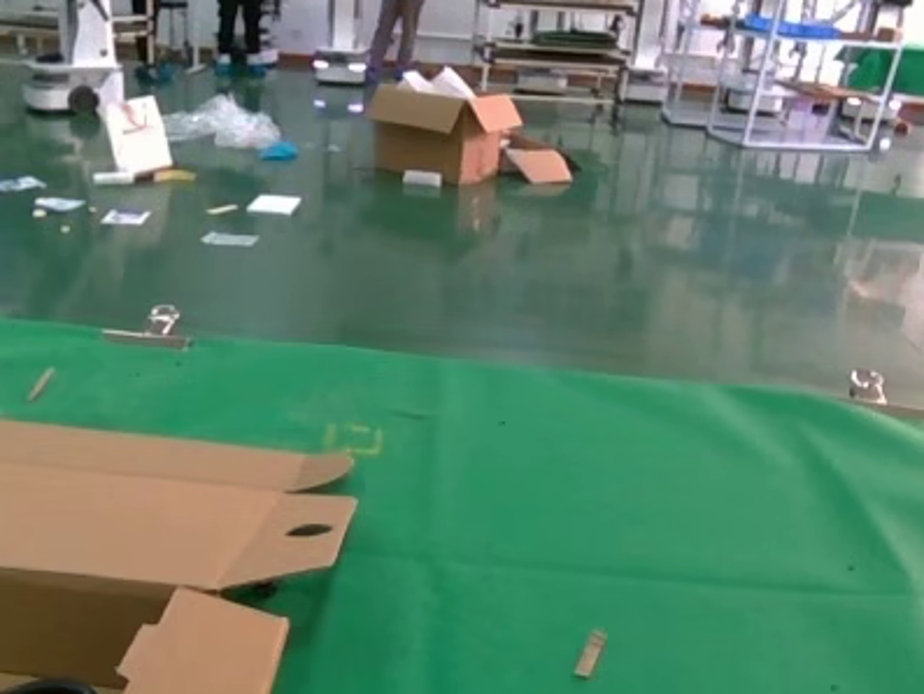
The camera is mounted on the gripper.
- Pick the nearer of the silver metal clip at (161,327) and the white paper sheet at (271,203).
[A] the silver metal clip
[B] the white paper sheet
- A
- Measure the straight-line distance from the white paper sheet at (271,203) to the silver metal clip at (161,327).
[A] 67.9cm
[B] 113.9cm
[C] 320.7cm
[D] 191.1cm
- C
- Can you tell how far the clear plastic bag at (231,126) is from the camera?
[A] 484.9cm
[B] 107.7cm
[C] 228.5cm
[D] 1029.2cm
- A
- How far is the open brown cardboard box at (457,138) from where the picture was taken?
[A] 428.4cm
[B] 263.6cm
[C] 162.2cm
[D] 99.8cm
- A
